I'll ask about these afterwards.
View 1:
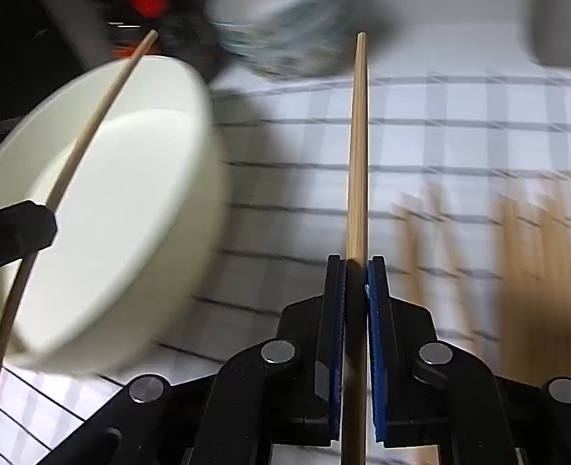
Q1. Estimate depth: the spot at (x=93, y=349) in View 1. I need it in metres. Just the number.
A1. 0.225

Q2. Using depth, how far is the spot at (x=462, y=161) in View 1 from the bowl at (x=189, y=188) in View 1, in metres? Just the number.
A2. 0.186

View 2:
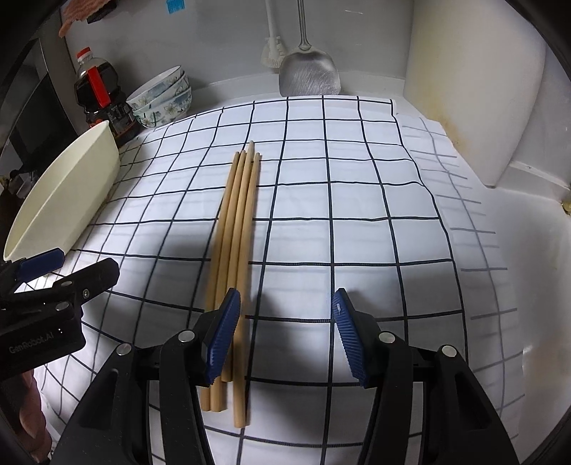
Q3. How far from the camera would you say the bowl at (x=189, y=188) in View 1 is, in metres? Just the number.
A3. 0.237

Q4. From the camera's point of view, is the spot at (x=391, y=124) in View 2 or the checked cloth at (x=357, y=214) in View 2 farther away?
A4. spot at (x=391, y=124) in View 2

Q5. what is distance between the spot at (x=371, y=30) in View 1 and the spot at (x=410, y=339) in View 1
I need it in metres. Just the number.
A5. 0.389

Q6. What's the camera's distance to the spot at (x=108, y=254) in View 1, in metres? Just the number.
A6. 0.308

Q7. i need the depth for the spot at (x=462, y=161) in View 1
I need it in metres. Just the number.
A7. 0.273

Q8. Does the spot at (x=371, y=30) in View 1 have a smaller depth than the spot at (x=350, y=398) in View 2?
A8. No.

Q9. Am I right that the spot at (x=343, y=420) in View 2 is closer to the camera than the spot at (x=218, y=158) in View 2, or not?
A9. Yes.

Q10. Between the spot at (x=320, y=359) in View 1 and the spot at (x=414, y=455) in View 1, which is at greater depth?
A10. spot at (x=414, y=455) in View 1

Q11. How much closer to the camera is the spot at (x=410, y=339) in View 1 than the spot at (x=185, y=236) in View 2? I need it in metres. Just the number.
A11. 0.086

